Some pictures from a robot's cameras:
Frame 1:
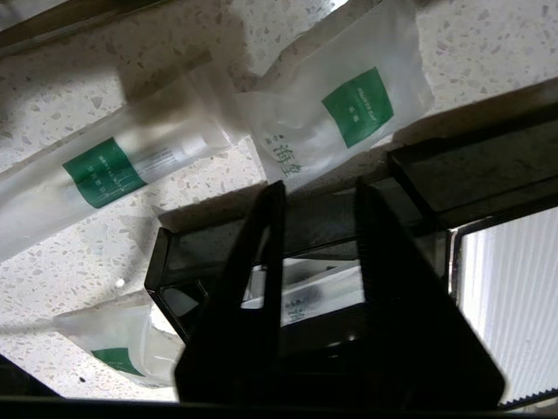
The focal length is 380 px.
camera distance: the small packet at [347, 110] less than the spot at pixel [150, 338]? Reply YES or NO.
YES
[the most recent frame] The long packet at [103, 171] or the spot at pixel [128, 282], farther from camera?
The spot at pixel [128, 282]
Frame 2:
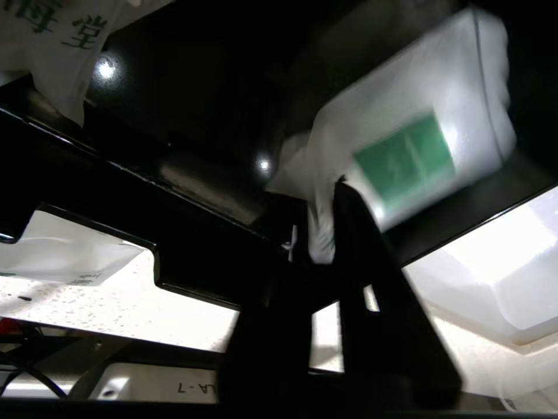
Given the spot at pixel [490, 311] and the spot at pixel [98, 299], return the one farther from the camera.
The spot at pixel [490, 311]
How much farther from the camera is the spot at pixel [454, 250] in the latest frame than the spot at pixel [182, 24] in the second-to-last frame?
357 millimeters
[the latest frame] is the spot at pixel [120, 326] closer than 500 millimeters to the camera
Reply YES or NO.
YES
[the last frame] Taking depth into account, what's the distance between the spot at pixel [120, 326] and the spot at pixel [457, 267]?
Roughly 444 millimeters
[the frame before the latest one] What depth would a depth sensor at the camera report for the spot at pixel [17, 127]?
Roughly 171 millimeters
